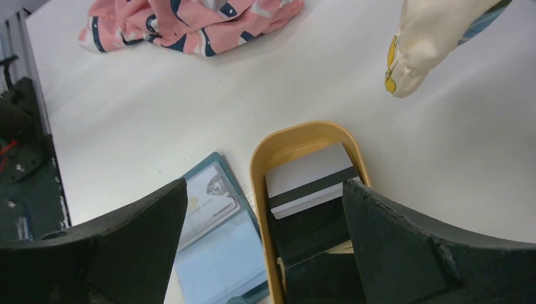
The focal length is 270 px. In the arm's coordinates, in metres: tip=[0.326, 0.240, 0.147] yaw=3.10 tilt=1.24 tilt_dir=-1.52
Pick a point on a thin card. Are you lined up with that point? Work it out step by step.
Thin card: pixel (213, 205)
Spot straight below the gripper: (296, 210)
Gap right in the image ~ -0.093 m
Gap up in the image ~ 0.011 m
Image right, in the arm's axes = (cos(yaw), sin(yaw)) = (cos(3.10), sin(3.10)) = (-0.999, 0.042)
Image up, in the arm's axes = (-sin(yaw), cos(yaw)) = (-0.042, -0.999)
Move = gap right * image right + gap up * image up = -0.093 * (-0.999, 0.042) + 0.011 * (-0.042, -0.999) = (0.092, -0.015) m
Goal = tip + move = (0.326, 0.240) + (0.092, -0.015) = (0.418, 0.225) m
Distance to move = sqrt(0.092**2 + (-0.015)**2) = 0.093 m
Lined up (within 0.02 m)? 0.093 >= 0.02, so no
